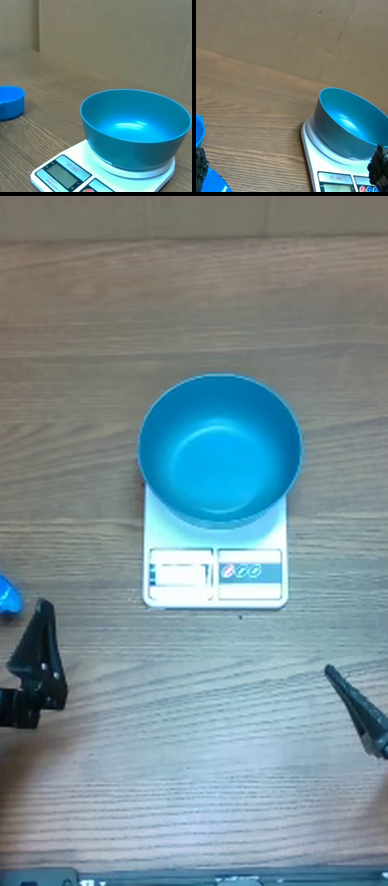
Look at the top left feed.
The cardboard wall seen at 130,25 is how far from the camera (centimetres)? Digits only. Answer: 71.7
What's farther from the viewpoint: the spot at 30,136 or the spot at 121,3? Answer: spot at 121,3
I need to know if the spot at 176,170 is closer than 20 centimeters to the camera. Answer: no
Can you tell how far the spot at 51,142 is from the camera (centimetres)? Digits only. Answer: 43.4
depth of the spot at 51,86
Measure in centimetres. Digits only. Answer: 69.3
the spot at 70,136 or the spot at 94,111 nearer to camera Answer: spot at 94,111
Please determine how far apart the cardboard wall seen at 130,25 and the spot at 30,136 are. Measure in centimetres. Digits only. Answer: 46.5
